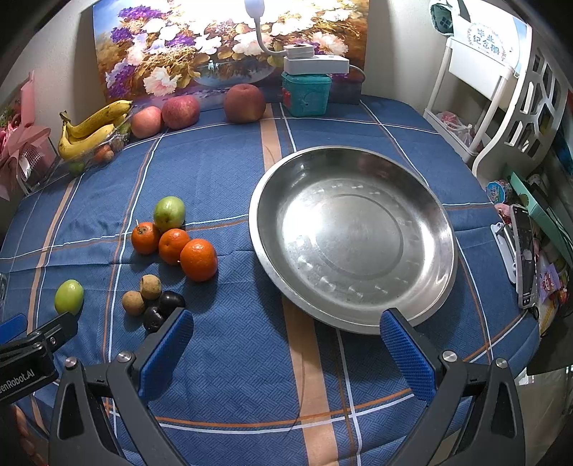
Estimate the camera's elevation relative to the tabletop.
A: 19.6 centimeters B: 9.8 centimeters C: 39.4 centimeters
A
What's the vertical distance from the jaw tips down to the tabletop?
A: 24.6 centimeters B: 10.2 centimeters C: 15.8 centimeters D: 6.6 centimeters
D
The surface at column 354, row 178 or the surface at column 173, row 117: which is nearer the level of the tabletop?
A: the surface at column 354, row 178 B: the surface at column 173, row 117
A
